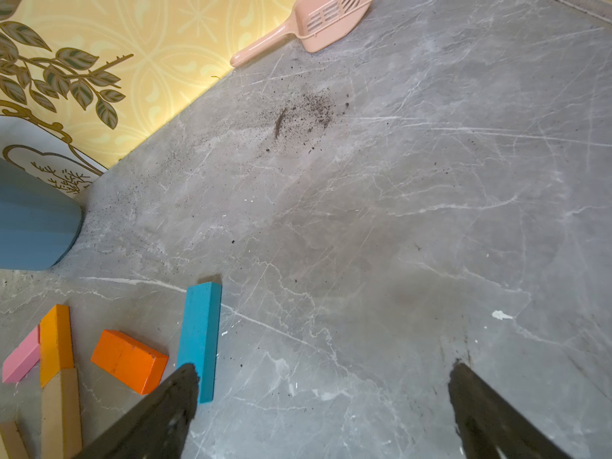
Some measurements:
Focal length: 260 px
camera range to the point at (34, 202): 35cm.
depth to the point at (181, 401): 9cm.
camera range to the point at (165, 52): 39cm.
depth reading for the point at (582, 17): 20cm.
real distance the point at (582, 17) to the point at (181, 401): 36cm.
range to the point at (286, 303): 22cm.
